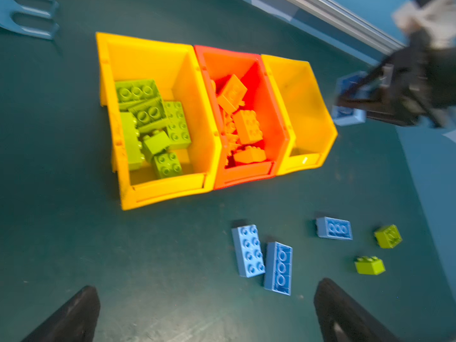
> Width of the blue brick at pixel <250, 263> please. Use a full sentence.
To fit around the blue brick at pixel <250, 263>, the fingers should spread 0.04 meters.
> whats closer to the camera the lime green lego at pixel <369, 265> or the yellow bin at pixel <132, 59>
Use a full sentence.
Between the lime green lego at pixel <369, 265> and the yellow bin at pixel <132, 59>, the one that comes first in depth is the yellow bin.
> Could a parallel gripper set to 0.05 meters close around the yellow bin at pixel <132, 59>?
no
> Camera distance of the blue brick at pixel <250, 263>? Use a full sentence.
The blue brick at pixel <250, 263> lies at roughly 0.30 meters from the camera.
